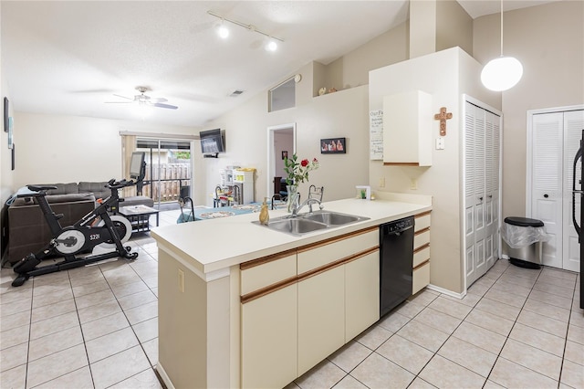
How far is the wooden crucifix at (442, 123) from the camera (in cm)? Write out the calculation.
Edges: (449, 111), (440, 136)
Actual span ≈ 26.8 cm
Span in the image = √((449 - 440)² + (136 - 111)²) = 27 px
Focal length ≈ 280 px
Depth = focal length · actual span / span in the image = 280 · 26.8 / 27 = 277.9 cm
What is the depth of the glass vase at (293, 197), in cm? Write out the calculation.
Edges: (293, 184), (293, 213)
Actual span ≈ 24.7 cm
Span in the image = 213 - 184 = 29 px
Depth = focal length · actual span / span in the image = 280 · 24.7 / 29 = 238.5 cm
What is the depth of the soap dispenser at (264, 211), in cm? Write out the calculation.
Edges: (264, 197), (264, 225)
Actual span ≈ 20.6 cm
Span in the image = 225 - 197 = 28 px
Depth = focal length · actual span / span in the image = 280 · 20.6 / 28 = 206.0 cm
